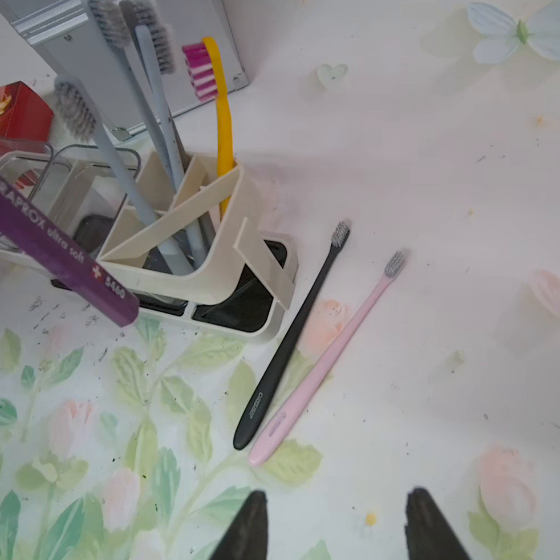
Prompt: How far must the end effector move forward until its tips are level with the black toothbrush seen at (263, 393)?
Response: 16cm.

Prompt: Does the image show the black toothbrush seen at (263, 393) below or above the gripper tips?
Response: Above.

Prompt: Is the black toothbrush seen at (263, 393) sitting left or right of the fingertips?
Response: Left.

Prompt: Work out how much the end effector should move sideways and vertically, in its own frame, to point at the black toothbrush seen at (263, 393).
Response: 6cm to the left and 11cm down.

